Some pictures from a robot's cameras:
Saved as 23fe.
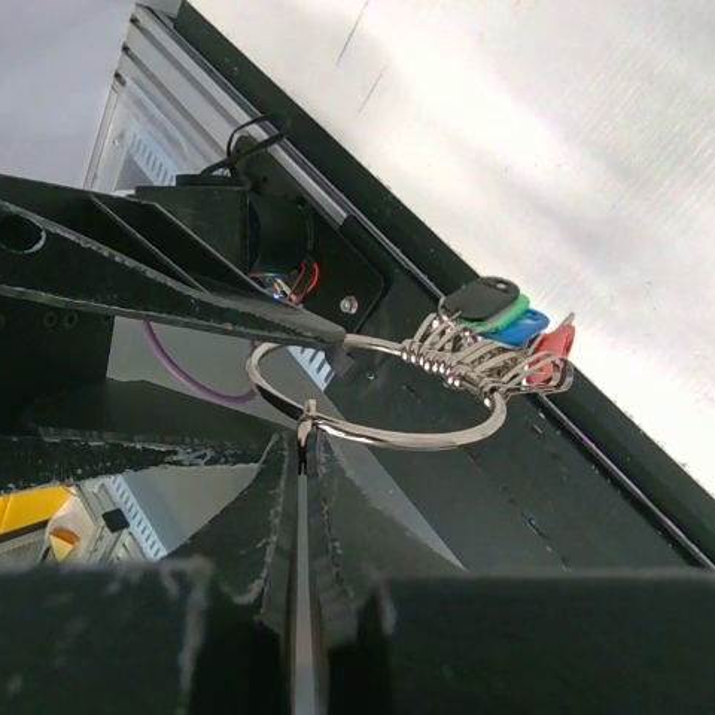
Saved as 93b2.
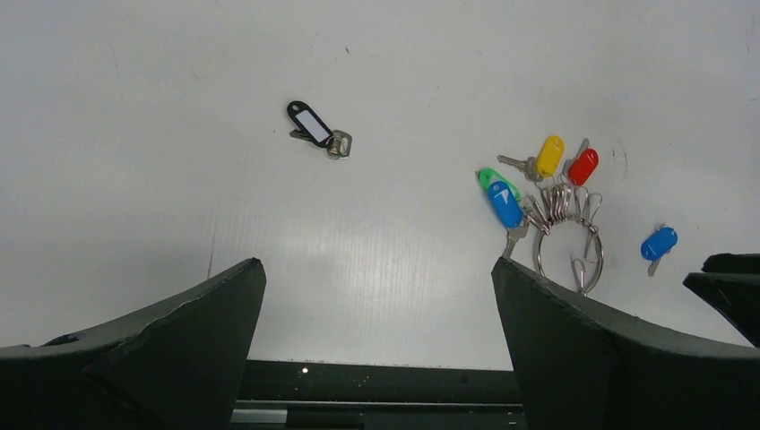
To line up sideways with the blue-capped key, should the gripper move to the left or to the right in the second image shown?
Right

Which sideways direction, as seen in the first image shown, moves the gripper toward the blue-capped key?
Right

